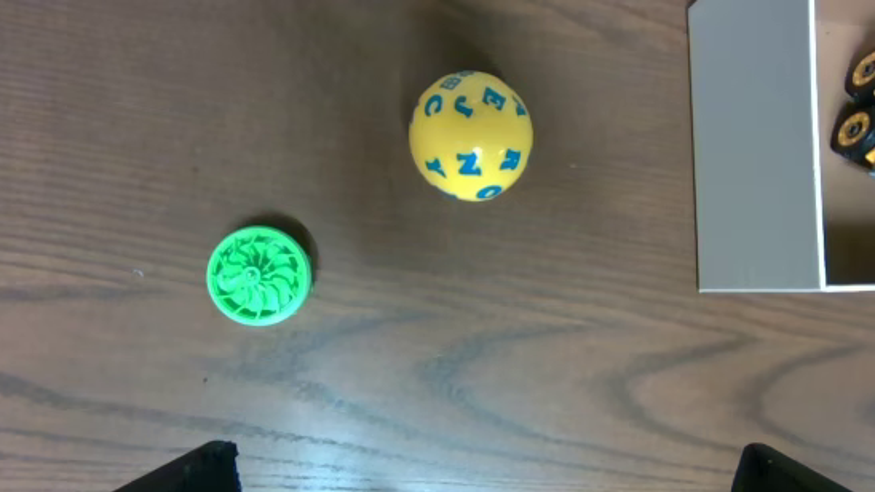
Q1. A horizontal line sweeps down the photo from the top edge. Which of the green disc or the ball does it touch first?
A1. the ball

Q2. A guess about which side of the ball the green disc is on turned out correct. Which side was guessed, left or right?
A2. left

Q3. After rotating the image 180 degrees, does the green disc appear to the left of the ball?
A3. no

